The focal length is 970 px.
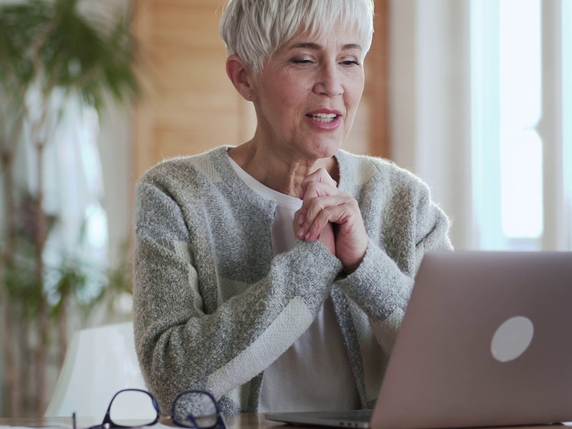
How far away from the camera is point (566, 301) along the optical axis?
114cm

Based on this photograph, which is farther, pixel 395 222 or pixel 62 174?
pixel 62 174

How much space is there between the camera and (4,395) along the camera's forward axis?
4.10 metres

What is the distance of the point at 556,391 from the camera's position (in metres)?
1.19

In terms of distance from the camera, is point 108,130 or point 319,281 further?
point 108,130

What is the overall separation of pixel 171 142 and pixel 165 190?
99.8 inches

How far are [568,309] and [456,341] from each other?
0.16 meters

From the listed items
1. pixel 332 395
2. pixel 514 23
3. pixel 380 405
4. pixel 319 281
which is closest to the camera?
pixel 380 405

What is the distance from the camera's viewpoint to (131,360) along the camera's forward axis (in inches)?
71.6

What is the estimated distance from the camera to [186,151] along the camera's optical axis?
13.5ft

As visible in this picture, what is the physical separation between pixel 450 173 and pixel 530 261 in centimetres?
244

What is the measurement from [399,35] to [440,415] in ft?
8.57

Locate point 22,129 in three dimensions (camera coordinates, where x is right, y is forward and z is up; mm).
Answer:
(-1095, 4027, 355)

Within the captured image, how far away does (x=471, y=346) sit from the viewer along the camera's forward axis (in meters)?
1.10

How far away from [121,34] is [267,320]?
2541mm

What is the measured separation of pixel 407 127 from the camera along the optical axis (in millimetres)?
3556

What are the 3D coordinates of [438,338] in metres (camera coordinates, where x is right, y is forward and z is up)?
(0.17, 1.08, -0.14)

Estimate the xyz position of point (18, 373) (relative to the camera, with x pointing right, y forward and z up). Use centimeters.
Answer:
(-107, 389, -64)

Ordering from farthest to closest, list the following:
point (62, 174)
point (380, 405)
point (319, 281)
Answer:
point (62, 174)
point (319, 281)
point (380, 405)

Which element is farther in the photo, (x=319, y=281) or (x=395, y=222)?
(x=395, y=222)

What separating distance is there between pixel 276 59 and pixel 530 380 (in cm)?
70

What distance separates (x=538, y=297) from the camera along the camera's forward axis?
1118mm

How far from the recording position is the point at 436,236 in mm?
1686
